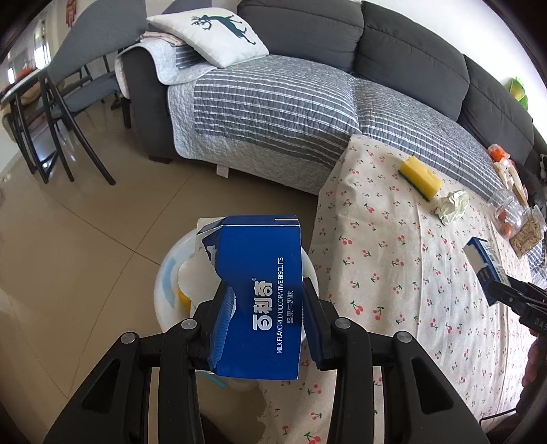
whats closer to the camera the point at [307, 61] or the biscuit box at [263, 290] The biscuit box at [263, 290]
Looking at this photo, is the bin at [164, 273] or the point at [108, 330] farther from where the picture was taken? The point at [108, 330]
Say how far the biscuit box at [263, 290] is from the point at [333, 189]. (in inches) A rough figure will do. 13 inches
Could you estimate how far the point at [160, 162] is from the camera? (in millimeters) 768 millimeters
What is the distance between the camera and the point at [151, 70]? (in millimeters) 414 millimeters
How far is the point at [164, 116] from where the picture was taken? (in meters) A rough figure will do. 0.55 meters
